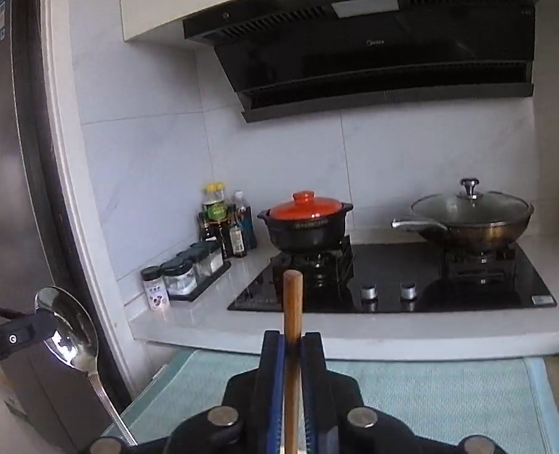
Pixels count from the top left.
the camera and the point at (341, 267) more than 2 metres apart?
No
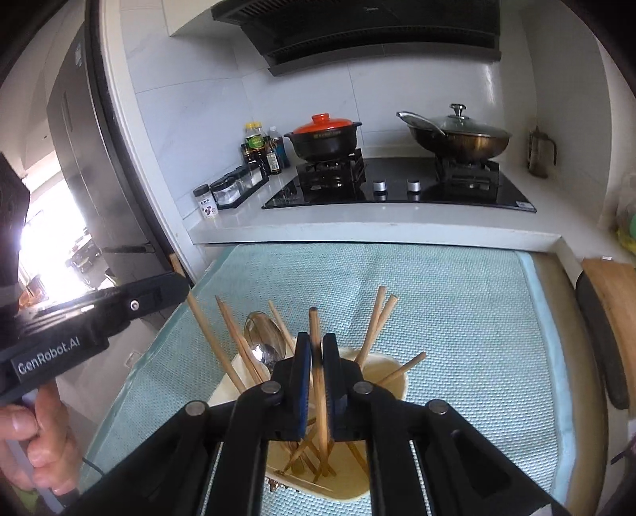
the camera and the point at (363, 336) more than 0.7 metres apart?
No
